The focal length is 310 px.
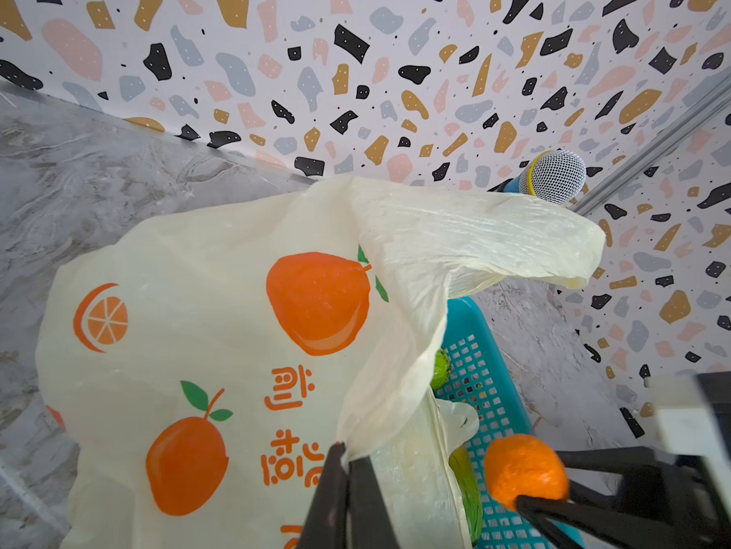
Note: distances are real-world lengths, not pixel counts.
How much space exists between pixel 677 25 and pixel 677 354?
537 millimetres

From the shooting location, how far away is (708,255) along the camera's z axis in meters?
0.618

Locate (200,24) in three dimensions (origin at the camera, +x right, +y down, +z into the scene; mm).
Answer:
(-207, -292, 389)

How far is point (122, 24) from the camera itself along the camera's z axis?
37.2 centimetres

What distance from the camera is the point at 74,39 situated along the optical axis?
0.372 metres

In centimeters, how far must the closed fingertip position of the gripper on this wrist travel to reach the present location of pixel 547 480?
18.5

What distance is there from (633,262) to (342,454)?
86.6cm

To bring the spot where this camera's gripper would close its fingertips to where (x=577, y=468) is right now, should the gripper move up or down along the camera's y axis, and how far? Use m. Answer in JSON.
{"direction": "down", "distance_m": 0.077}

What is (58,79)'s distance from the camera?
1.303 feet

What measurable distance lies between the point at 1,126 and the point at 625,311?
108.3cm

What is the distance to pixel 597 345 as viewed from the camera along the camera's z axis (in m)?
0.739

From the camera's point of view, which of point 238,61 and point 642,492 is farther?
point 238,61

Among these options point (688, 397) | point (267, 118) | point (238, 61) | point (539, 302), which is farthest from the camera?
point (539, 302)

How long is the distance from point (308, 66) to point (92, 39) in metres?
0.264

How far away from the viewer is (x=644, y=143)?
692 millimetres

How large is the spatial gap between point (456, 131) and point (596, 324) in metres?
0.545

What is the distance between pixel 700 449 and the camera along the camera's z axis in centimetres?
15.7

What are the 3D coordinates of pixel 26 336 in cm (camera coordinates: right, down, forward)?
(-29.3, 4.9, 24.9)

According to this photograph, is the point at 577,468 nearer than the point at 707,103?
Yes

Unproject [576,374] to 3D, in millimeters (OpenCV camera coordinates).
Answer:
(419, 187, 624)

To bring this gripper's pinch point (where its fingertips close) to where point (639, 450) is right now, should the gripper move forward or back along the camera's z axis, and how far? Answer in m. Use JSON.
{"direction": "forward", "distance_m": 0.125}

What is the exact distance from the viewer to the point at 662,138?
2.229ft

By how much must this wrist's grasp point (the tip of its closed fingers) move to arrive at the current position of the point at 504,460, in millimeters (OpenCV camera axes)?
(103, 69, 127)

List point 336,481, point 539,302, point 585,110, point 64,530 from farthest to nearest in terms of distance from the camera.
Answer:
point 539,302 → point 585,110 → point 64,530 → point 336,481

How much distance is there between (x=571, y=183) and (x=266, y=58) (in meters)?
0.409

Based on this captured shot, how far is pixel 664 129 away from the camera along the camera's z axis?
26.58 inches

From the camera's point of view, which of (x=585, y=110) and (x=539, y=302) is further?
(x=539, y=302)
